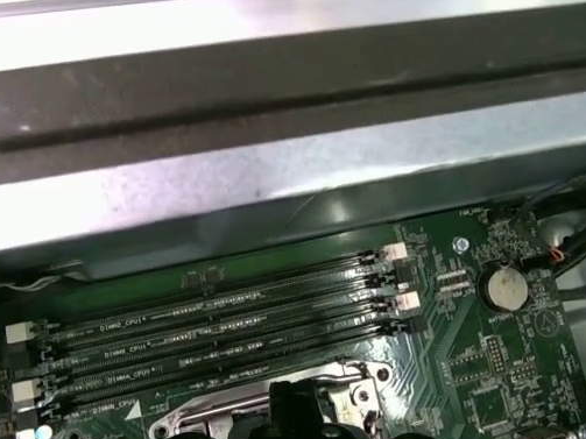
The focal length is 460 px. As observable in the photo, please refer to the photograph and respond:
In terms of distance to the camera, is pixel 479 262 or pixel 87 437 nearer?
pixel 87 437

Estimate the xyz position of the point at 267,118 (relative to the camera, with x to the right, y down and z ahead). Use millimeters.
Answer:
(-3, -11, 51)

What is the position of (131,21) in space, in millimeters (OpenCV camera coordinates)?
(-80, -98, 222)

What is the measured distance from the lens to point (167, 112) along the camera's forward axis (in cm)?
4.8

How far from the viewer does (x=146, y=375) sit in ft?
0.596

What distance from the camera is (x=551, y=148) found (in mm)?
60

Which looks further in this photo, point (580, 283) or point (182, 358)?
point (580, 283)

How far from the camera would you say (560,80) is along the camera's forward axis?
0.200 ft

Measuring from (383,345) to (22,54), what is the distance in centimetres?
21.3

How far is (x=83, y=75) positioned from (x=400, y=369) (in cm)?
19.0

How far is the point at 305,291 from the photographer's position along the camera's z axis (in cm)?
20.0

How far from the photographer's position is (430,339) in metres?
0.210

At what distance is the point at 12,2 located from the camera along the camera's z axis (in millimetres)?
211

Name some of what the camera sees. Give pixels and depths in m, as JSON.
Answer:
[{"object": "round coin battery", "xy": [502, 287], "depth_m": 0.215}]

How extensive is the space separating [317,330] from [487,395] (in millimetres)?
84

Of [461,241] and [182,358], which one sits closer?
[182,358]

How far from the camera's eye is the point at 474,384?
210mm
